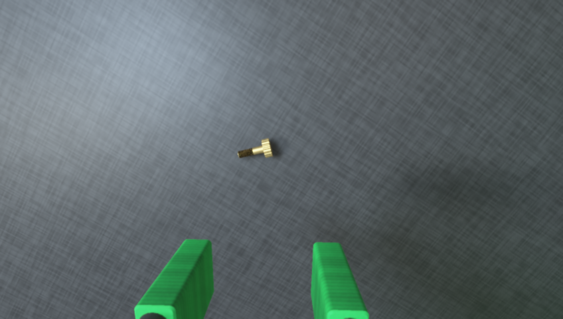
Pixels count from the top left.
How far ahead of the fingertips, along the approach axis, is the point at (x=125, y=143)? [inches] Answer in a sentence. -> To be level with the point at (x=125, y=143), the gripper must still advance 4.4in.
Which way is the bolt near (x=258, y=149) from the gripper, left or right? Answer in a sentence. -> Aligning the TCP with the bolt near (x=258, y=149) requires a shift to the left.
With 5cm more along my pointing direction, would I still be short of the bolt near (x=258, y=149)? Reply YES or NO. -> YES
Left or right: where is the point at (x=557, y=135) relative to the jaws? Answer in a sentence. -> In the photo, the point at (x=557, y=135) is found to the right of the gripper.
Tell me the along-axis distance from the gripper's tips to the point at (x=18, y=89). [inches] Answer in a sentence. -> Along the tool axis, the point at (x=18, y=89) sits beyond the tool tip by 4.4in.
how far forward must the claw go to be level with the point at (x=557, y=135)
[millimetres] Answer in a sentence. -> Looking down the gripper's axis, the fingertips are behind the point at (x=557, y=135) by 117mm.
